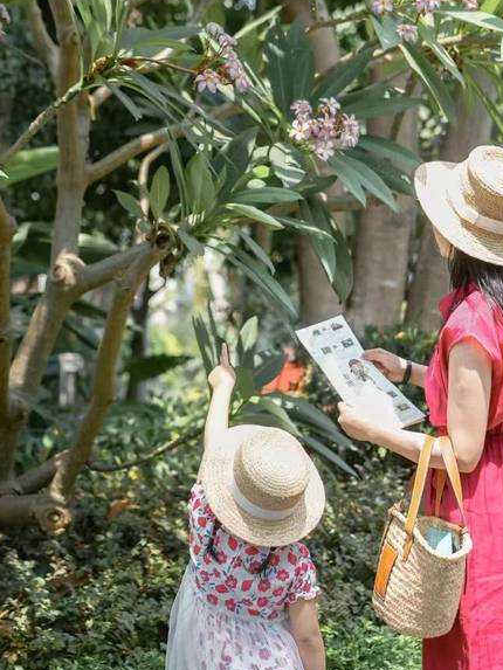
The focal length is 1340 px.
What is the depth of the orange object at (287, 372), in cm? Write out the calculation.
Edge pixels: (294, 349), (266, 394)
Real span ~ 23.5 cm
Span in pixels = sqrt((294 - 266)**2 + (394 - 349)**2) = 53 px
Distance from the camera = focal length * real span / span in pixels = 1340 * 23.5 / 53 = 594.2 cm
